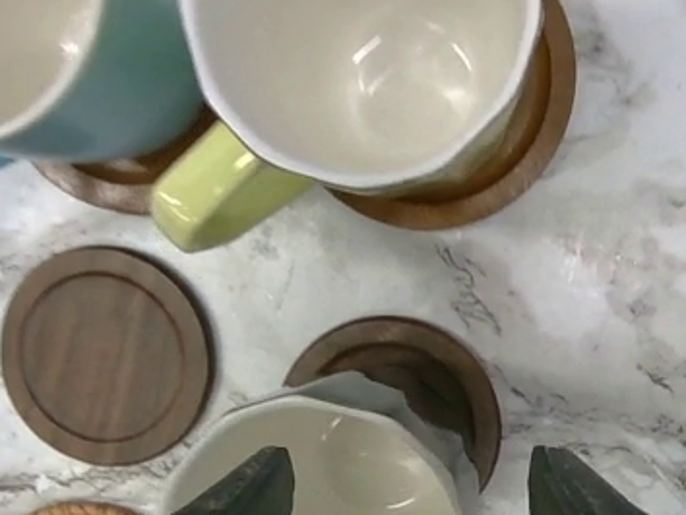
Q: The dark wooden coaster at 107,353 left of the gripper?
A: yes
Q: Side of the blue cup with respect to the end effector: left or right? Reply in plain English.
A: Easy: left.
Q: how much further forward from fingertips to the bare dark coaster at 413,357
Answer in mm. Reply in plain English.
A: Approx. 111 mm.
